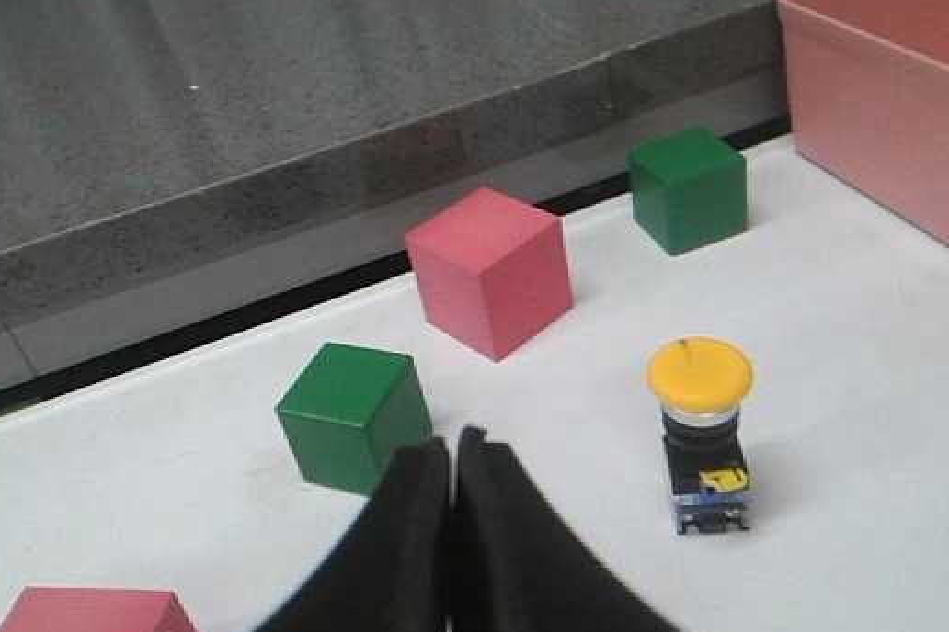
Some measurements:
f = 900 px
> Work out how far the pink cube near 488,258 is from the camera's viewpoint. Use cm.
44.9 cm
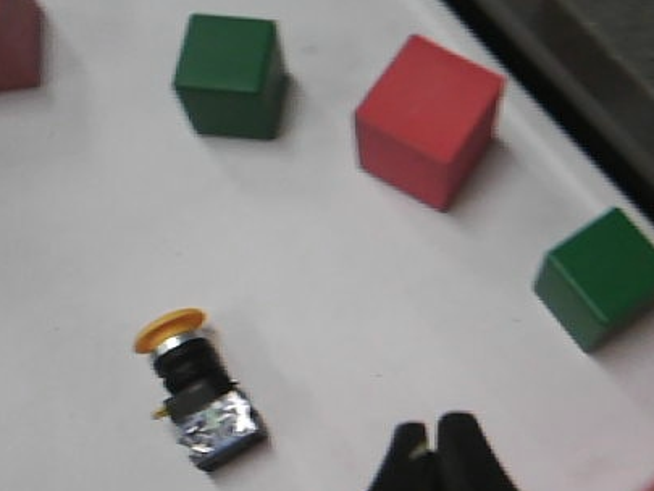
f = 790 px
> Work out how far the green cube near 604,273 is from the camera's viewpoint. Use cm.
39.4 cm
